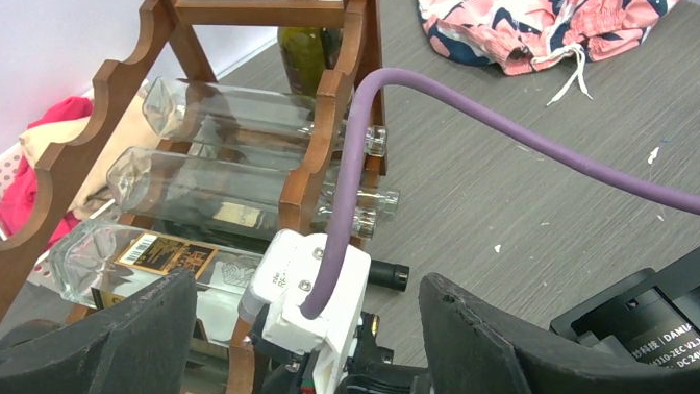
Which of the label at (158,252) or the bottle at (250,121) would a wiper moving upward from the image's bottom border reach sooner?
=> The label.
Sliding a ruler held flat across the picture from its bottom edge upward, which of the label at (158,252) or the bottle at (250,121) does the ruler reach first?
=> The label.
